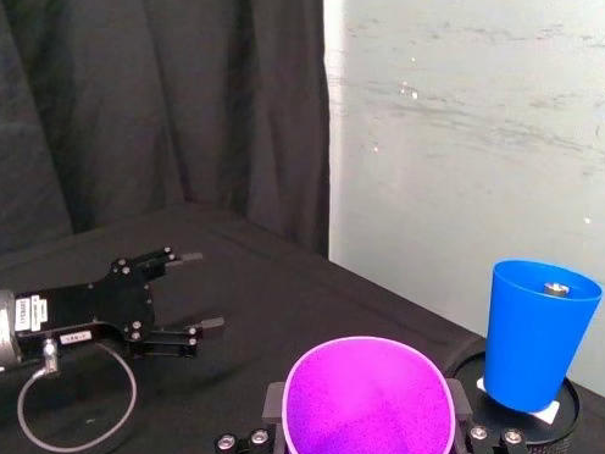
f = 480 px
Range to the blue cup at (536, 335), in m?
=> 0.265 m
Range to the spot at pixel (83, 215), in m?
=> 0.815 m
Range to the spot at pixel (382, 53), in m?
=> 0.862 m
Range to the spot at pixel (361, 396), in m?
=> 0.167 m
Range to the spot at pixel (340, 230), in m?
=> 1.100 m
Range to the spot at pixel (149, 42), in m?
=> 0.772 m
